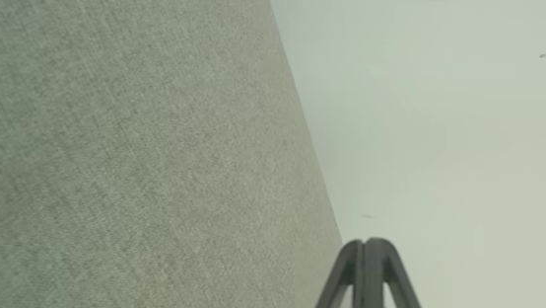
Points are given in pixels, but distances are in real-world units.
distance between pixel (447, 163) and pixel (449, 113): 5.9 cm.
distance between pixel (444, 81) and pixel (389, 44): 6.2 cm.
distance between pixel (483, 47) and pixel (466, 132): 8.3 cm.
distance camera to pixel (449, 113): 46.5 cm.
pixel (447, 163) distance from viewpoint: 49.4 cm.
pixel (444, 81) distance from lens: 45.2 cm.
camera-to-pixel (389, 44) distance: 46.0 cm.
